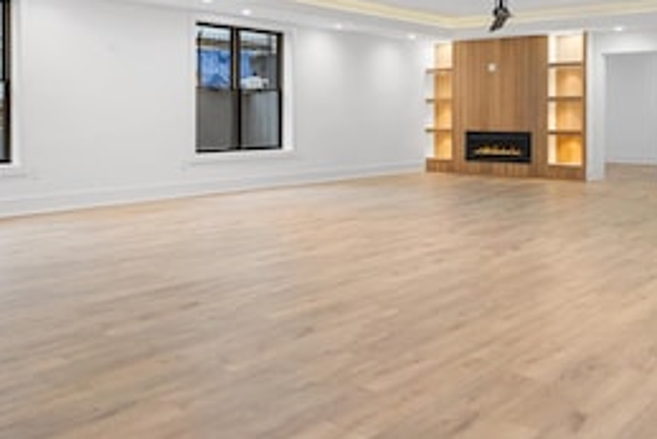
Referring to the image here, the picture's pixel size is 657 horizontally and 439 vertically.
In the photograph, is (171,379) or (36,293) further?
(36,293)

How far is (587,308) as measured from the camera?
4059mm

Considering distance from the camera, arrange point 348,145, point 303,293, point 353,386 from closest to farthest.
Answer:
point 353,386
point 303,293
point 348,145

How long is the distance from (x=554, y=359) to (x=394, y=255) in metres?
2.42

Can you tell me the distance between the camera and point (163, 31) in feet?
29.8

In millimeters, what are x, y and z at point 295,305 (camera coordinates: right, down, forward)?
(-188, 470, 4180)

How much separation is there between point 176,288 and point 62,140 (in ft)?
14.7

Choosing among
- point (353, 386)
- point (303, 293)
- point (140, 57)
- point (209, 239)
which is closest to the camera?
point (353, 386)

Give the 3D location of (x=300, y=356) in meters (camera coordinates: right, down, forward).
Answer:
(-0.13, 0.60, 3.33)

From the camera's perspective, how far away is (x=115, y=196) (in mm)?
8854

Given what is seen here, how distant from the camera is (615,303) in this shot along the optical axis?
13.6 feet

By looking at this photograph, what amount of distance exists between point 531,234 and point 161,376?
423 centimetres

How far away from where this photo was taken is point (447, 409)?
273cm

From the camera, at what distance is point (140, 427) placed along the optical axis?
103 inches

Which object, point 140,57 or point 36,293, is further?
point 140,57

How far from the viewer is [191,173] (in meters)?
9.73

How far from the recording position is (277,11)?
9476mm

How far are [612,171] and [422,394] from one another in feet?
36.3

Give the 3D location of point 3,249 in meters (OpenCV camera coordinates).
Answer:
(-2.67, 0.22, 5.97)

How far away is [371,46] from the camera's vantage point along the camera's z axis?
12.1m

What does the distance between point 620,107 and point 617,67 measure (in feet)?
2.64

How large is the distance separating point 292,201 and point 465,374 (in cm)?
609
